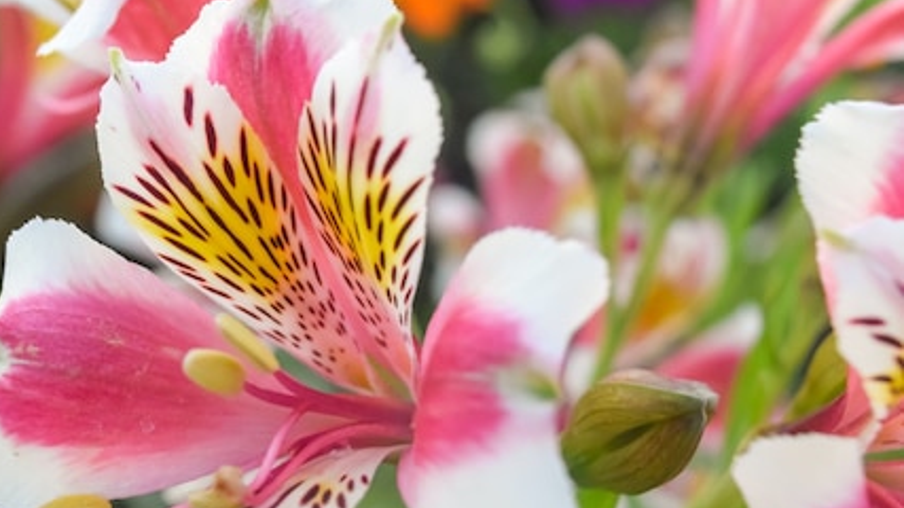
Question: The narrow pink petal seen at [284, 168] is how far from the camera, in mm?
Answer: approx. 201 millimeters

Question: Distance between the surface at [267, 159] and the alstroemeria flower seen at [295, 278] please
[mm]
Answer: approx. 14 millimeters

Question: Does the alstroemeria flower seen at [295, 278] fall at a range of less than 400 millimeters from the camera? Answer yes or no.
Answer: yes

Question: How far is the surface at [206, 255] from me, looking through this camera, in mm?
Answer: approx. 205 millimeters

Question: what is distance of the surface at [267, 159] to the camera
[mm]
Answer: approx. 199 millimeters

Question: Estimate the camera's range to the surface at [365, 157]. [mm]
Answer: approx. 192 millimeters

